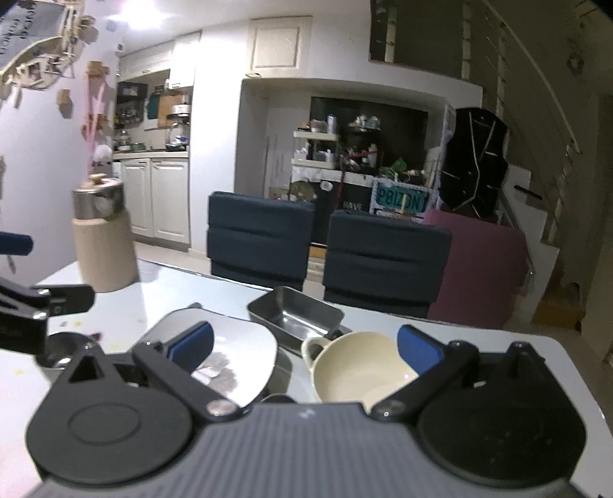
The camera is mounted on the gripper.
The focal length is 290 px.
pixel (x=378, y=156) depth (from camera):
204 cm
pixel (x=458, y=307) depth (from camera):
172 cm
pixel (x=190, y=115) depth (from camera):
204 cm
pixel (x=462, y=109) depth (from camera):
148 cm
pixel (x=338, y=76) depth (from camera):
161 cm
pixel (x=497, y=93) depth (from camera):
137 cm
